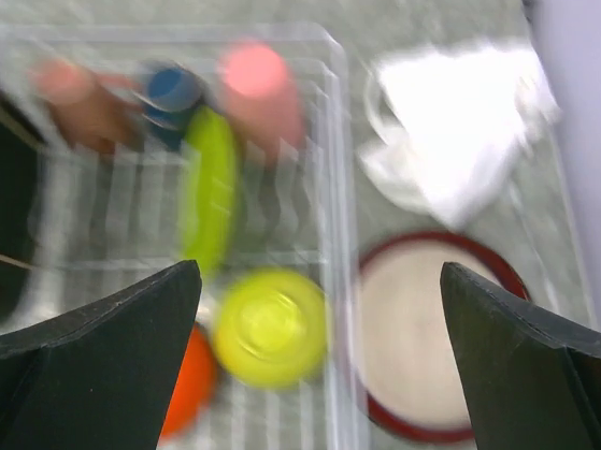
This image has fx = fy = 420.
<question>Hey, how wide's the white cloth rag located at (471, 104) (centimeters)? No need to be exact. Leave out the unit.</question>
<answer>20</answer>
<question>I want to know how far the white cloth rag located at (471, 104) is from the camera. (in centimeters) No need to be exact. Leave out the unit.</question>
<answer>47</answer>
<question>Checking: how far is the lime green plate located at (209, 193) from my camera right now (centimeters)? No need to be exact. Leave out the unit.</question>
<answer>36</answer>
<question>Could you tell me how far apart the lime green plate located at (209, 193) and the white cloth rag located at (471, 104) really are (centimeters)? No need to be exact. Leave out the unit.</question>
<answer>30</answer>
